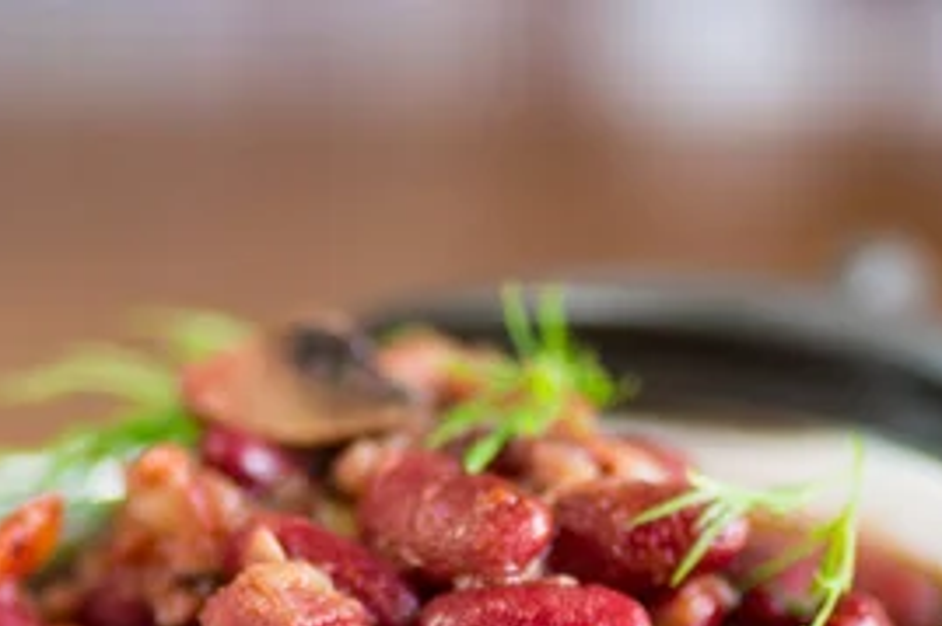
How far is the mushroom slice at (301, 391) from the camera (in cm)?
37.1
